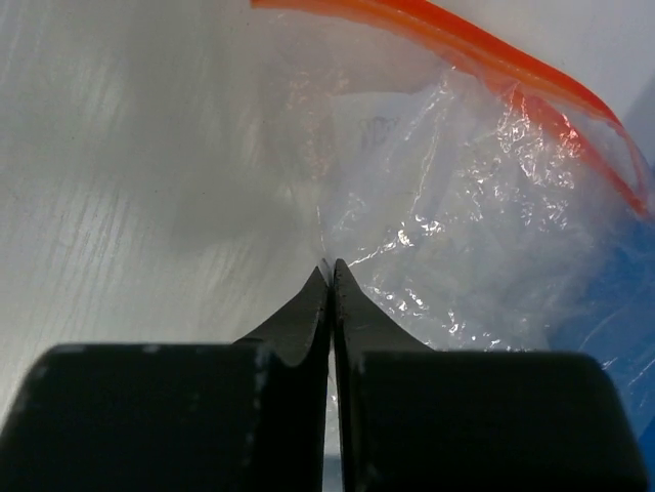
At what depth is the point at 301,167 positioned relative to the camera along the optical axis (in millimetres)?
170

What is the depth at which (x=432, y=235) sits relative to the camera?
0.678ft

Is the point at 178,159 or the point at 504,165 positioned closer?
the point at 178,159

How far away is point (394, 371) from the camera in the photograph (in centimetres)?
3.4

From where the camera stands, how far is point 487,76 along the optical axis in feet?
0.608

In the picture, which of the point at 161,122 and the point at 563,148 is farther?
the point at 563,148

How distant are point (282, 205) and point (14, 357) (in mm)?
122

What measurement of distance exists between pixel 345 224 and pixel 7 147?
130 mm

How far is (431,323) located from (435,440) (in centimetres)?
20.6

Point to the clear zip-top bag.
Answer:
(471,215)

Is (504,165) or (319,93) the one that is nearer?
(319,93)

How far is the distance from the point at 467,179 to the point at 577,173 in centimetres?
7.7

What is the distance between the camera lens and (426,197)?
0.198 m

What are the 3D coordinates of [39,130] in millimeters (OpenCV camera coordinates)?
(-98, -39, 133)

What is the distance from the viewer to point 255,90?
0.153 meters

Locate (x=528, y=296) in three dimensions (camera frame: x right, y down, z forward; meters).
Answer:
(0.124, 0.030, 0.250)

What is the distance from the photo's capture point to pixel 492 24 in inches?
7.01

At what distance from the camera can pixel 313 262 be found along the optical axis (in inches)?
7.43
